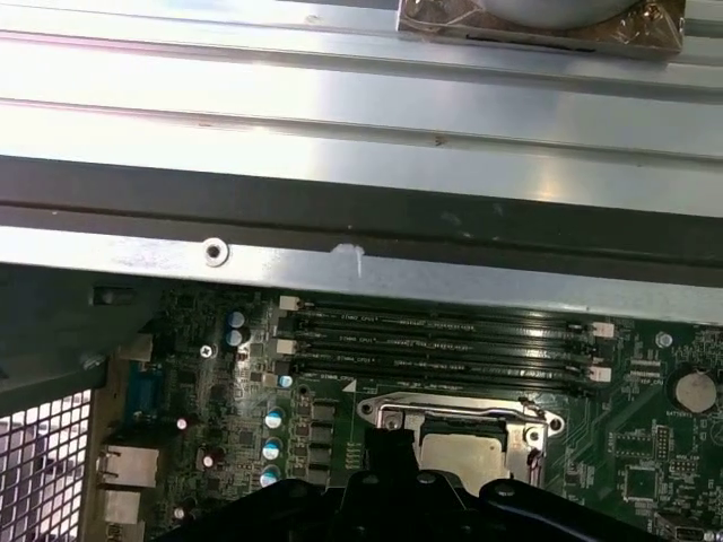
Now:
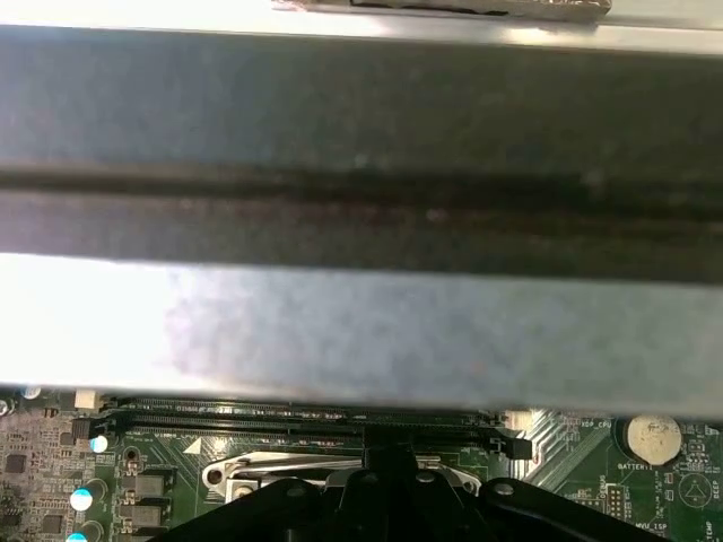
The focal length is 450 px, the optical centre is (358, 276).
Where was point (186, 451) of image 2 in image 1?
[344, 389]
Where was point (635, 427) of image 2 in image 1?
[682, 384]
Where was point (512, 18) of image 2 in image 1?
[598, 55]
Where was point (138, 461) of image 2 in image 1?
[308, 395]
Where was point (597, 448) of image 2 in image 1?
[651, 399]
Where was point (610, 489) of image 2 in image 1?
[659, 429]
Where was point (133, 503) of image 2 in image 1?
[306, 425]
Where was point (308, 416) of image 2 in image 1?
[438, 367]
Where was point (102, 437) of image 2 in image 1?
[288, 376]
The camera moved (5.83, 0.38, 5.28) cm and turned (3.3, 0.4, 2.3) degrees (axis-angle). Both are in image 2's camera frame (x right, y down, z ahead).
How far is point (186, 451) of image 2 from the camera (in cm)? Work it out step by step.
Same point in image 1: (344, 389)
Lens distortion: small
With the camera's turn undone = (344, 389) rotated by (-3.3, -0.4, -2.3) degrees = (346, 418)
Shift in x = 346 − 186 = 160 px
Pixels from centre = 346 − 358 = -12 px
Depth = (focal length × move right − pixels from centre × move ahead) ÷ shift = (450 × 5.83 − (-12) × 5.28) ÷ 160 = (2623.5 − (-63.36)) ÷ 160 = 2686.86 ÷ 160 = 16.8 cm
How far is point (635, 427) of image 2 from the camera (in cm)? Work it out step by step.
Same point in image 1: (682, 384)
Lens distortion: small
With the camera's turn undone = (682, 384) rotated by (-3.3, -0.4, -2.3) degrees = (687, 398)
Shift in x = 687 − 635 = 52 px
Pixels from centre = 687 − 358 = 329 px
Depth = (focal length × move right − pixels from centre × move ahead) ÷ shift = (450 × 5.83 − 329 × 5.28) ÷ 52 = (2623.5 − 1737.12) ÷ 52 = 886.38 ÷ 52 = 17.0 cm
